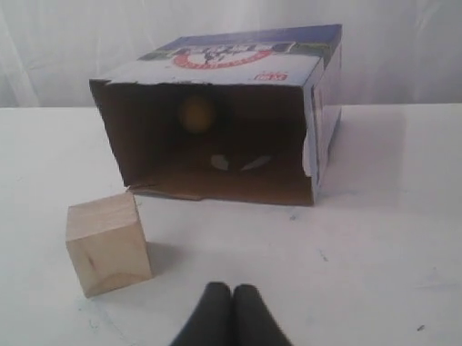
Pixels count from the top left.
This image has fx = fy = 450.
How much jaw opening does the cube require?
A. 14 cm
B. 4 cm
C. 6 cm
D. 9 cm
C
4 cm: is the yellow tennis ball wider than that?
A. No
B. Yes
B
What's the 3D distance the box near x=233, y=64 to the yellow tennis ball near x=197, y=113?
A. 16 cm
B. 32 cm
A
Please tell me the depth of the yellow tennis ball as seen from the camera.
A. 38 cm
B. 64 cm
B
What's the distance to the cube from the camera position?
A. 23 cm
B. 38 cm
B
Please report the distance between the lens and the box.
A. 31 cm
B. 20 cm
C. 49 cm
C
